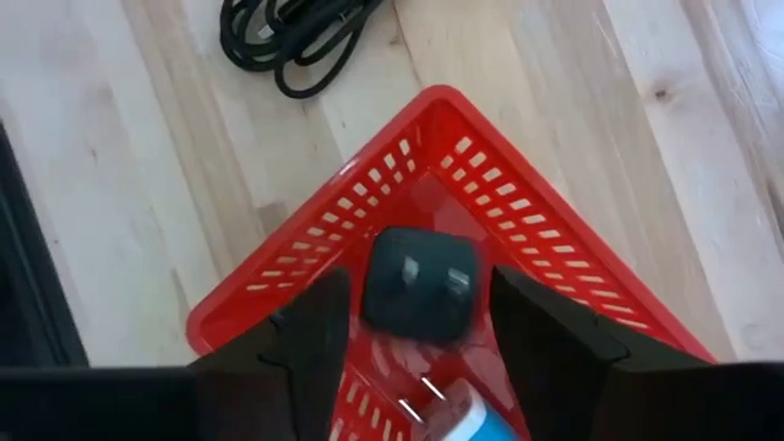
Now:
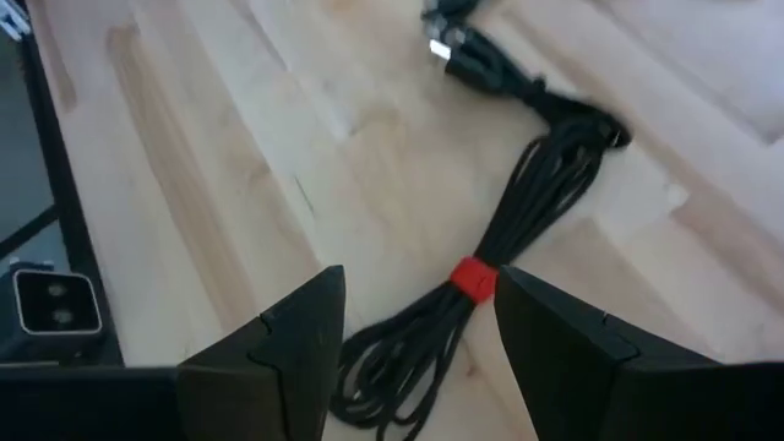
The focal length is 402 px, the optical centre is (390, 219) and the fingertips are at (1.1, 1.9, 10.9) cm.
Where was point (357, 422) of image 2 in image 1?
[250, 65]
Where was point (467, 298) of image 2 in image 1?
out of view
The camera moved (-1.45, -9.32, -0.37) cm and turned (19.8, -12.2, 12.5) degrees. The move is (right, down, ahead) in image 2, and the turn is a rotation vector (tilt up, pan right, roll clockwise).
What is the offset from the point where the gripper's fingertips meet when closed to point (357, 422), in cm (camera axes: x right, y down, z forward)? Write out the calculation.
Same point in image 1: (250, 65)
Lens distortion: small
With the camera's turn undone = (250, 65) rotated by (-19.8, 12.2, -12.5) degrees = (333, 235)
Parallax in y = 235 - 422 = -187 px
Pixels from centre = 235 - 219 = 16 px
Depth = (focal length * move down - pixels from centre * move ahead) / parallax = (402 * (-9.32) - 16 * (-0.37)) / (-187) = (-3746.64 - (-5.92)) / (-187) = -3740.72 / (-187) = 20.0 cm
Right of the camera = (x - centre x) * depth / focal length = (357 - 390) * 20.0 / 402 = -1.6 cm
Down from the camera = (y - centre y) * depth / focal length = (422 - 219) * 20.0 / 402 = 10.1 cm
Offset = (right, down, depth) - fingertips = (-1.6, 10.1, 20.0) - (1.1, 1.9, 10.9) = (-2.7, 8.2, 9.1) cm
If I closed now, would that point be between the fingertips? no
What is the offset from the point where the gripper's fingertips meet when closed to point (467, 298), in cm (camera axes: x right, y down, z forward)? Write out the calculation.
Same point in image 1: out of view, so can't triangulate
Estimated depth ~ 18.8 cm
Right of the camera = (x - centre x) * depth / focal length = (467 - 390) * 18.8 / 402 = 3.6 cm
Down from the camera = (y - centre y) * depth / focal length = (298 - 219) * 18.8 / 402 = 3.7 cm
Offset = (right, down, depth) - fingertips = (3.6, 3.7, 18.8) - (1.1, 1.9, 10.9) = (2.5, 1.8, 7.9) cm
If I closed now, would that point be between the fingertips? no
